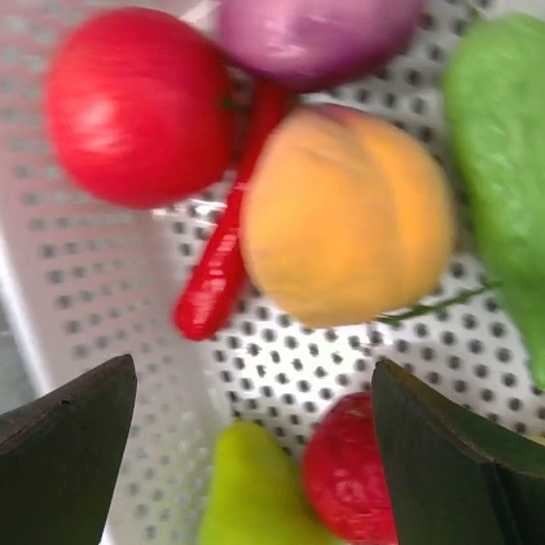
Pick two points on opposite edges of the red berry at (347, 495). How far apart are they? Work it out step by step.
True span ≈ 5.5 cm
Edges: (331, 409), (357, 544)
Apparent span = √((357 − 331)² + (544 − 409)²) = 137 px
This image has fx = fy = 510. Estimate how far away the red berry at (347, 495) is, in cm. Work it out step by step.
Depth = focal length × true span / apparent span = 510 × 5.5 / 137 = 20.5 cm
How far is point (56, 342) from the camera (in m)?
0.22
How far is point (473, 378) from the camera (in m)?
0.23
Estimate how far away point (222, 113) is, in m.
0.20
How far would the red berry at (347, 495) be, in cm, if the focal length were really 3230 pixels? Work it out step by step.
Depth = focal length × true span / apparent span = 3230 × 5.5 / 137 = 129.7 cm
